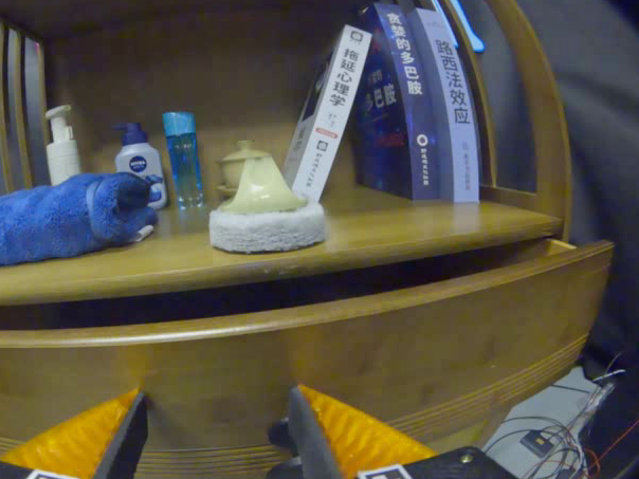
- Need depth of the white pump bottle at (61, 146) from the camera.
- 33.0 centimetres.
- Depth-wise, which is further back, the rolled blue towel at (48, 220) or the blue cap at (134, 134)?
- The blue cap.
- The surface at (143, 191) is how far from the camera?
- 30.4 centimetres.
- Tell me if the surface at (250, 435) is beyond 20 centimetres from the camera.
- Nope.
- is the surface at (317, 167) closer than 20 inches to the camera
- Yep.
